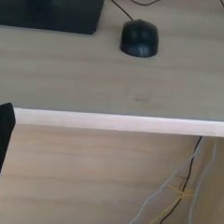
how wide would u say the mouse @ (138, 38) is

49 millimeters.

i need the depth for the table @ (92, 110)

270 millimeters.

